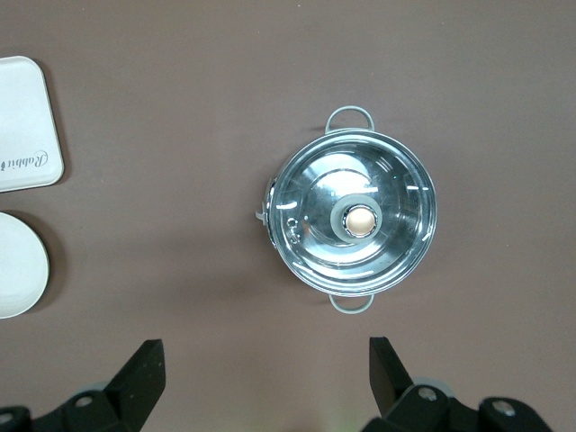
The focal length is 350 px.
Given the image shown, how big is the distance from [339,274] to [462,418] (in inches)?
17.89

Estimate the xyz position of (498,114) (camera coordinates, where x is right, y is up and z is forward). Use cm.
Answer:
(36.5, 18.1, 60.6)

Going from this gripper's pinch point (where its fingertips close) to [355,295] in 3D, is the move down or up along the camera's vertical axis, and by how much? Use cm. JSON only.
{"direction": "down", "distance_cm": 5.7}

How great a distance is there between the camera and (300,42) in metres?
0.591

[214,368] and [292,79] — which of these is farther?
[214,368]

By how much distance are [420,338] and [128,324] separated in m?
0.557

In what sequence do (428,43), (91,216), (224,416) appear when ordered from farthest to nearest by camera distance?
(224,416)
(91,216)
(428,43)

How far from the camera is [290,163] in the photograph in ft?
1.636

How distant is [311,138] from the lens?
613 millimetres

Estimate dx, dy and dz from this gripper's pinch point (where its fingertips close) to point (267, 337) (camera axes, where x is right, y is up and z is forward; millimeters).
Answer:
(-32, -169, 497)

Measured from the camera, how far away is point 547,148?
0.614 meters

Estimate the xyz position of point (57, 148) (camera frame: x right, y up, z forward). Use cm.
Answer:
(-41.2, 12.3, 60.9)

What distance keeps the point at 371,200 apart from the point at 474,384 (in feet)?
1.569

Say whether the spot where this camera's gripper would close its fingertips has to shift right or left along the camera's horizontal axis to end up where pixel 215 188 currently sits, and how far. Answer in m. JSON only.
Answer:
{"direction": "left", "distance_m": 0.123}

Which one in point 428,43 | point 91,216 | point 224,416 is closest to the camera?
point 428,43

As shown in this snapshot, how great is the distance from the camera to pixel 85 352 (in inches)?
26.13

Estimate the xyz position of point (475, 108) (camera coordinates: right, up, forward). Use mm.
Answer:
(325, 191, 605)

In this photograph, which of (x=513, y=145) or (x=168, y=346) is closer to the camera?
(x=513, y=145)

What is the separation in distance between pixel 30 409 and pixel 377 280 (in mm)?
715

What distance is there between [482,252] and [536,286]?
12.6cm

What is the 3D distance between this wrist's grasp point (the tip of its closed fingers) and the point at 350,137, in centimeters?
38.7

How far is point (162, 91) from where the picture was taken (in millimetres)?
602

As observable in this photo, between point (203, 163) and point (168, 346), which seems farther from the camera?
point (168, 346)

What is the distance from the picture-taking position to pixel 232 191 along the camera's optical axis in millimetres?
625

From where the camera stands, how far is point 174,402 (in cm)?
67.6

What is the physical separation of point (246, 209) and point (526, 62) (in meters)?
0.550

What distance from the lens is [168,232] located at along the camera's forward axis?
24.99 inches
